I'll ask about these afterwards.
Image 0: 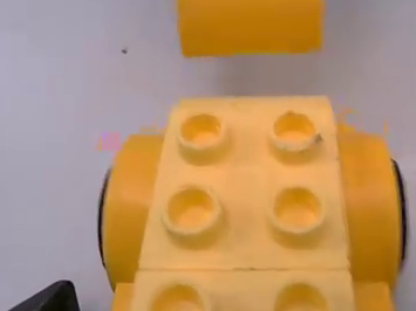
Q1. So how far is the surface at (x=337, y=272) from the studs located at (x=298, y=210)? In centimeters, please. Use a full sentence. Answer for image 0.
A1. The estimated distance from the studs located at (x=298, y=210) to the surface at (x=337, y=272) is 1.2 cm.

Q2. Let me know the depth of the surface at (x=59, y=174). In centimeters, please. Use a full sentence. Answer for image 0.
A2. The camera is separated from the surface at (x=59, y=174) by 13.7 cm.

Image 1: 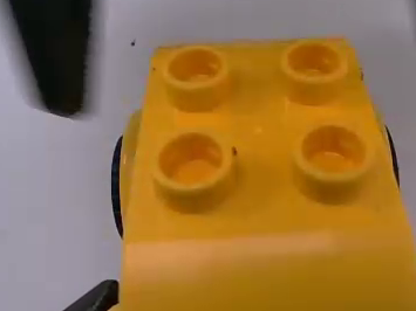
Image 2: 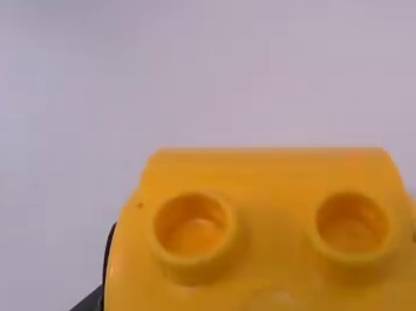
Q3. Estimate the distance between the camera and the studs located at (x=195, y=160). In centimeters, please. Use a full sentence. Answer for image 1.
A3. The z-distance from the camera to the studs located at (x=195, y=160) is 6.0 cm.

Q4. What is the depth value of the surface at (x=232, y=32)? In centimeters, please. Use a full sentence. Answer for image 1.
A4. Seen from the camera, the surface at (x=232, y=32) lies at a depth of 16.7 cm.

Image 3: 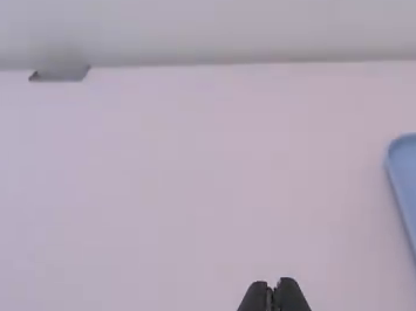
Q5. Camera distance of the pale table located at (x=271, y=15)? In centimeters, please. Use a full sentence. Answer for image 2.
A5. Looking through the camera, the pale table located at (x=271, y=15) is about 15.7 cm away.

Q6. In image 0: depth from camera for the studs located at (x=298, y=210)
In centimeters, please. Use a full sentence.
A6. The distance between the lens and the studs located at (x=298, y=210) is 7.4 cm.

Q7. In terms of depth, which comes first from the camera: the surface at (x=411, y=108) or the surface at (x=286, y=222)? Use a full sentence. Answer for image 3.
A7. Looking at the surface at (x=411, y=108) and the surface at (x=286, y=222), what sits nearer the lens is the surface at (x=286, y=222).

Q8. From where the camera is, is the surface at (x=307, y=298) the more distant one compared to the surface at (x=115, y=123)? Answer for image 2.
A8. nope

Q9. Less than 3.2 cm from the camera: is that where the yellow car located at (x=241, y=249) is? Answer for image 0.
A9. nope

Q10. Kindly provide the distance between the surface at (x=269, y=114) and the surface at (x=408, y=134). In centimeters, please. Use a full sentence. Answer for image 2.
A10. In the real scene, the surface at (x=269, y=114) and the surface at (x=408, y=134) are separated by 4.1 cm, point to point.

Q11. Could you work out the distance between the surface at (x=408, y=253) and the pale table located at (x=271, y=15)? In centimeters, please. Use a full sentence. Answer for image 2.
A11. Measured in 3D, the distance from the surface at (x=408, y=253) to the pale table located at (x=271, y=15) is 10.8 cm.

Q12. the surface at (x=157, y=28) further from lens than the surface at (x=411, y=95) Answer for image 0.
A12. yep

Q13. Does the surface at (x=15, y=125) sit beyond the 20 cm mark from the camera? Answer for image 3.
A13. yep

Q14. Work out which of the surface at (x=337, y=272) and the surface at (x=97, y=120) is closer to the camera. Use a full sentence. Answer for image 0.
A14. Between the surface at (x=337, y=272) and the surface at (x=97, y=120), the one more in the foreground is the surface at (x=337, y=272).

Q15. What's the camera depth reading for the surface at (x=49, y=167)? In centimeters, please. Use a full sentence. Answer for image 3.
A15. Relative to the camera, the surface at (x=49, y=167) sits at a depth of 42.8 cm.

